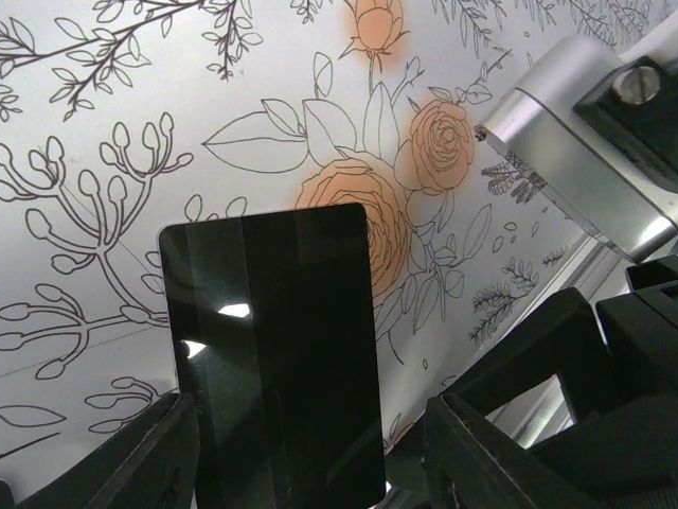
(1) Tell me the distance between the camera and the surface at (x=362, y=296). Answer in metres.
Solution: 0.123m.
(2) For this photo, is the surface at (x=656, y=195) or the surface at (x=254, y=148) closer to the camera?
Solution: The surface at (x=656, y=195).
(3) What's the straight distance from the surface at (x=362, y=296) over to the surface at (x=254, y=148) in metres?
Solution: 0.048m.
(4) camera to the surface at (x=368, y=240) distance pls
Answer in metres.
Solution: 0.123m.
